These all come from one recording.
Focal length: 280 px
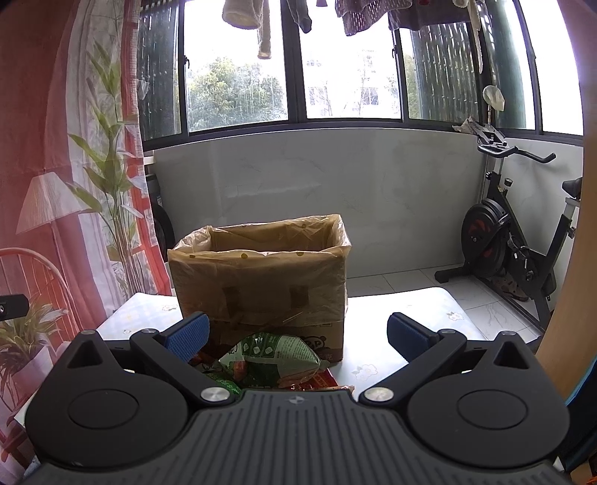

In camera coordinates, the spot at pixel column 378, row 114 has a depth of 5 feet.
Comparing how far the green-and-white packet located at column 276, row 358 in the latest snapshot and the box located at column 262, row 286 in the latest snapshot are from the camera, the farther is the box.
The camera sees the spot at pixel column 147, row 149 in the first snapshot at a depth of 5 feet.
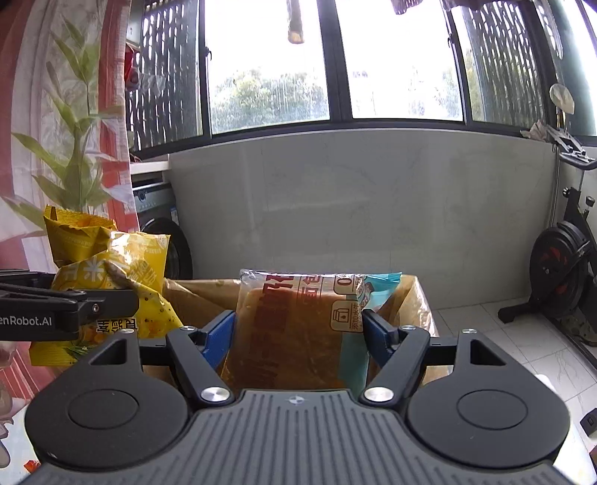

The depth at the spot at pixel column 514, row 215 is 4 feet.
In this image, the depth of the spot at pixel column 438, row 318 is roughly 5 feet.
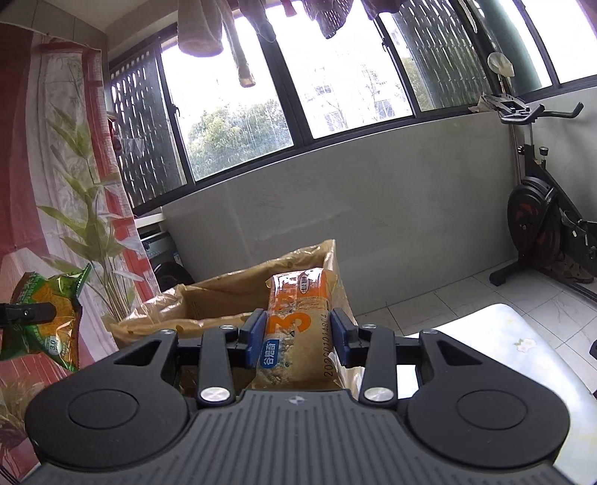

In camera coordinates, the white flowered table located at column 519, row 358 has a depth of 1 foot.
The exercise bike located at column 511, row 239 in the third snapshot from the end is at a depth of 3 feet.
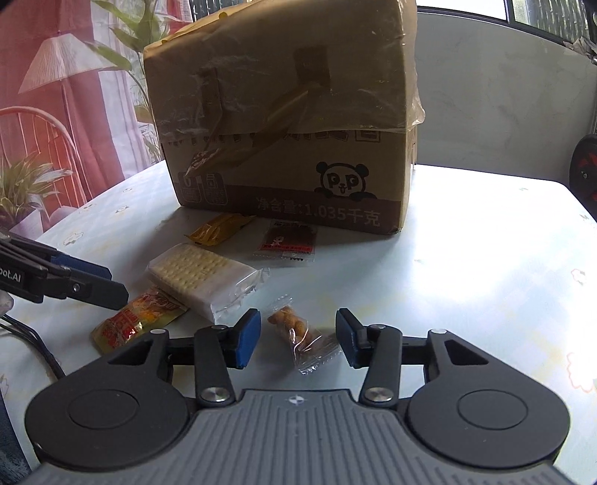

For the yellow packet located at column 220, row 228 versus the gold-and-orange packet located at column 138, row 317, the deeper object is the yellow packet.
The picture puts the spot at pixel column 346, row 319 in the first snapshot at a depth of 2 feet.
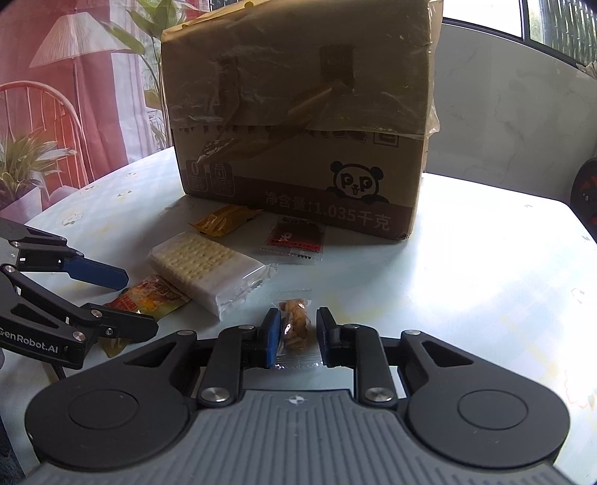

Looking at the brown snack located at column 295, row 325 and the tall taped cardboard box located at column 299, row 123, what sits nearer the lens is the brown snack.
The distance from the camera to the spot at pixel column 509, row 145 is 4 feet.
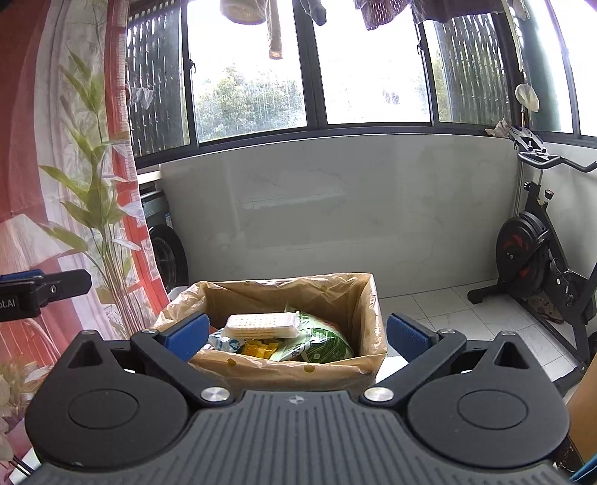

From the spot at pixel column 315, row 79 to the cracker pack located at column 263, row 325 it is 5 feet.
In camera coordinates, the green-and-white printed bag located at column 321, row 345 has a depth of 1 foot.
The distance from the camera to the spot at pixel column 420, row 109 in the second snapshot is 4 feet.
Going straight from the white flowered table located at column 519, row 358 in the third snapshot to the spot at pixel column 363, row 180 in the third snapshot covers 4 feet.
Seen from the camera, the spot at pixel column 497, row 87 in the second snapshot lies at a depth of 4 feet.
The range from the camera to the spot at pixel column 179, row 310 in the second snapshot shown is 1 foot.
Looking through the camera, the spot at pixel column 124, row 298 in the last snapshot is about 2 feet away.
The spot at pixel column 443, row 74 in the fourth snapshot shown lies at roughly 3 feet from the camera.
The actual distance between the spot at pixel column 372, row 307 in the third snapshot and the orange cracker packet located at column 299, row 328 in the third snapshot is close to 5 feet.
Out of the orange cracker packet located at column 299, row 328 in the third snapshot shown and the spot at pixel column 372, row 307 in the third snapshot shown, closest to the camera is the orange cracker packet located at column 299, row 328 in the third snapshot shown.
